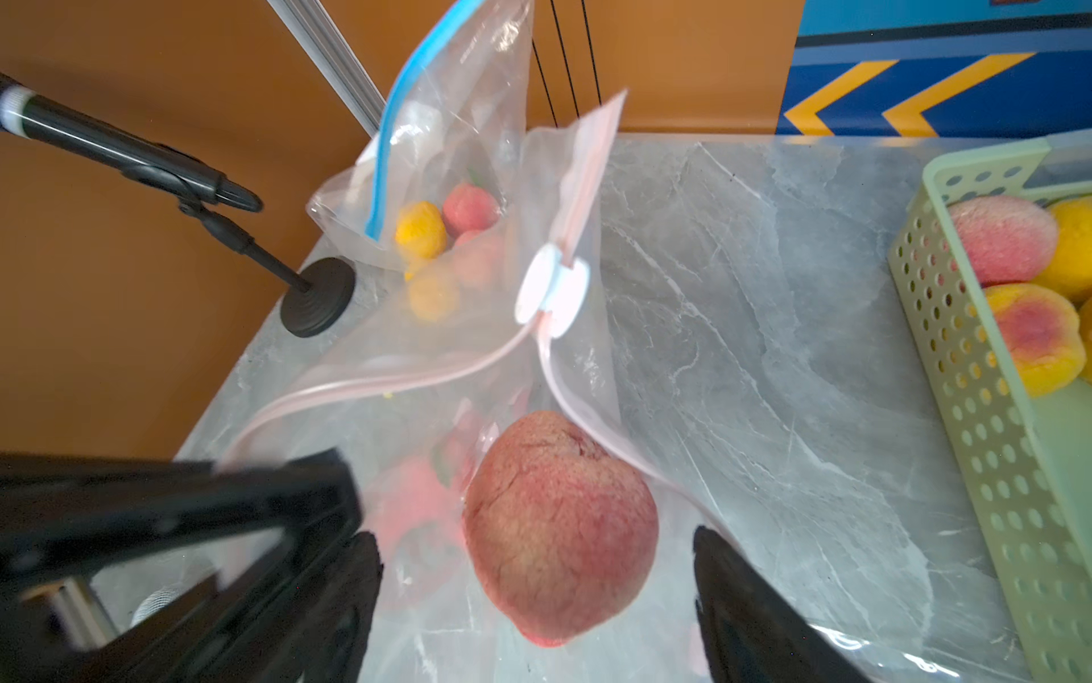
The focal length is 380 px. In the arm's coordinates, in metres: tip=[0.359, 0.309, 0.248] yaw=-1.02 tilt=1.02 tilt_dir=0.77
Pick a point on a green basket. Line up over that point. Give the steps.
Green basket: at (987, 416)
Going straight down, the gripper lands at: (550, 553)
Offset right in the image ~ 0.208 m
Offset up in the image ~ 0.069 m
Image right, in the arm's axes = (cos(yaw), sin(yaw)) = (cos(-1.02), sin(-1.02)) = (0.523, -0.852)
Image up, in the arm's axes = (-sin(yaw), cos(yaw)) = (0.852, 0.523)
Move = offset right * image right + offset up * image up = 0.208 * (0.523, -0.852) + 0.069 * (0.852, 0.523) = (0.168, -0.141) m
Goal = tip + move = (0.359, 0.309) + (0.168, -0.141) = (0.527, 0.168) m
Distance to move = sqrt(0.168**2 + (-0.141)**2) = 0.219 m
Already lined up (within 0.02 m)? 0.219 >= 0.02, so no
